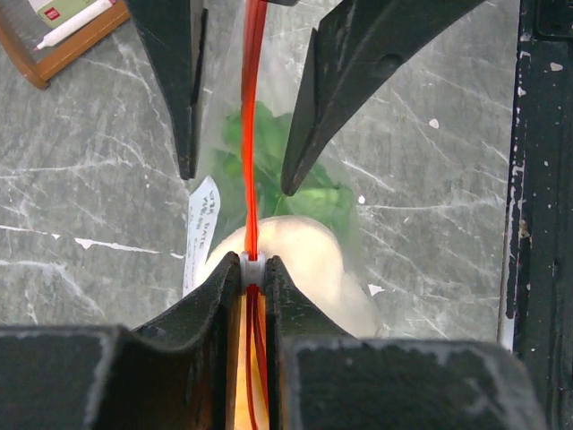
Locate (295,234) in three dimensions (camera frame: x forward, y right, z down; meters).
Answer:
(0.165, 0.004, 0.008)

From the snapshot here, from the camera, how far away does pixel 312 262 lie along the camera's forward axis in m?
0.165

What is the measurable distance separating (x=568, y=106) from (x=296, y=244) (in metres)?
0.362

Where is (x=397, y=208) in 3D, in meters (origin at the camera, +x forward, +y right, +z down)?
(0.380, 0.107, -0.006)

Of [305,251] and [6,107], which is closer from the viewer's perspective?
[305,251]

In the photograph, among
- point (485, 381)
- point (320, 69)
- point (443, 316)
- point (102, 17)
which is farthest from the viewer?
point (102, 17)

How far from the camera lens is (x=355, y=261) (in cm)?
37.5

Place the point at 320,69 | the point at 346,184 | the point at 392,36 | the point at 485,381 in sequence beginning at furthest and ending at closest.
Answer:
the point at 346,184 > the point at 320,69 > the point at 392,36 > the point at 485,381

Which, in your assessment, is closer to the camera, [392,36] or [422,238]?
[392,36]

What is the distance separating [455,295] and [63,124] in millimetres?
461

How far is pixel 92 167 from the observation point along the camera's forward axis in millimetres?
426

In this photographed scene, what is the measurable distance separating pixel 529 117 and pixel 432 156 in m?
0.099

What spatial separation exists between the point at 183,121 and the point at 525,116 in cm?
37.1

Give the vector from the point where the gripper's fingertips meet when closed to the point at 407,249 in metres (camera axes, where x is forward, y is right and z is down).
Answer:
(0.223, 0.127, 0.014)

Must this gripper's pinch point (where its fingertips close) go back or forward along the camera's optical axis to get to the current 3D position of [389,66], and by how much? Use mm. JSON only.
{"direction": "back", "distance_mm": 30}

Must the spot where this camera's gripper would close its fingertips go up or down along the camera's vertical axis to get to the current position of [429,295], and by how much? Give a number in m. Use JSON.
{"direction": "down", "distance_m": 0.056}

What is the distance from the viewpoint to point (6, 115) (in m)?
0.453

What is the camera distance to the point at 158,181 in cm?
41.4

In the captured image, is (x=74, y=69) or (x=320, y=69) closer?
(x=320, y=69)

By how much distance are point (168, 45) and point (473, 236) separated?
33.8cm

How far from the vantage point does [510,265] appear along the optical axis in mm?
359

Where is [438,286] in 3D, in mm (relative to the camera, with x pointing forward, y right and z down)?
(362, 140, 66)

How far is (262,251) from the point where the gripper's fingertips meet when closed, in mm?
7

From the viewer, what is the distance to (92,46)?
1.500 feet

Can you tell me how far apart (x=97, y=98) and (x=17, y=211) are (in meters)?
0.158

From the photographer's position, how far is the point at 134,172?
41.9cm

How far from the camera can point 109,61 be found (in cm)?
45.1
